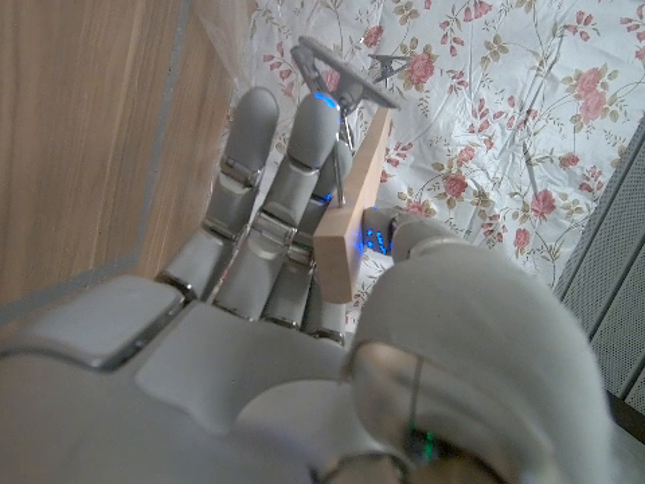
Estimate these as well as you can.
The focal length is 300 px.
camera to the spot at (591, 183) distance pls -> 73.8 centimetres
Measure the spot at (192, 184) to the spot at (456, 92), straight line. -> 57.5 centimetres
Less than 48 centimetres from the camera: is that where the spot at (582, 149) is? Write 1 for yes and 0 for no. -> 0
